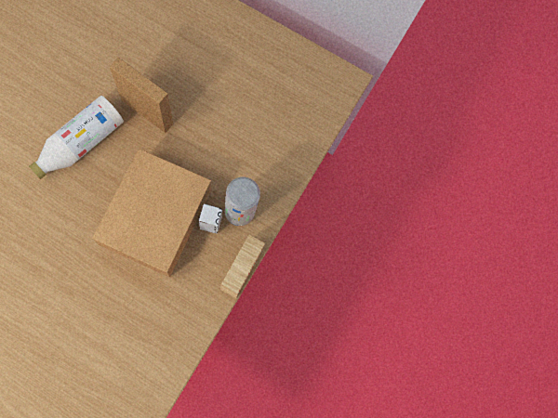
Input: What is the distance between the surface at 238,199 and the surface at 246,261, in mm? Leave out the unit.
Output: 107
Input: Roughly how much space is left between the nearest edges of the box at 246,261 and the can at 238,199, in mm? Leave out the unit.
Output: 29
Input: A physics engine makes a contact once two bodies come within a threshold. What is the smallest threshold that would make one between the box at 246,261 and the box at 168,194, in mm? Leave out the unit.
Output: 87
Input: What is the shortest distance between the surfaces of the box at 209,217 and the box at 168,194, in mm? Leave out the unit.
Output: 7
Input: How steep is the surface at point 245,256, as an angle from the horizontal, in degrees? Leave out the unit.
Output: 0
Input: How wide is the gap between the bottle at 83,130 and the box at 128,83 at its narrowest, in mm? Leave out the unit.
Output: 28
